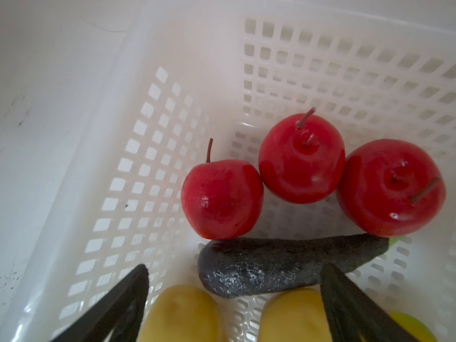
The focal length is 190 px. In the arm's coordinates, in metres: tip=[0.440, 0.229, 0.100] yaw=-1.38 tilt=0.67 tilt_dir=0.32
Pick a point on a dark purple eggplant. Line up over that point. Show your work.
Dark purple eggplant: at (280, 260)
Spot straight below the gripper: (239, 253)
Offset right in the image ≈ 0.029 m
Offset up in the image ≈ -0.004 m
Image right, in the arm's axes = (cos(yaw), sin(yaw)) = (cos(-1.38), sin(-1.38)) = (0.190, -0.982)
Image up, in the arm's axes = (-sin(yaw), cos(yaw)) = (0.982, 0.190)
Move = offset right · image right + offset up · image up = 0.029 · (0.190, -0.982) + (-0.004) · (0.982, 0.190) = (0.002, -0.029) m
Target = tip + move = (0.440, 0.229) + (0.002, -0.029) = (0.442, 0.200) m
Length of the move = √(0.002² + (-0.029)²) = 0.029 m
Lined up before moving (within 0.02 m)? 0.029 ≥ 0.02, so no
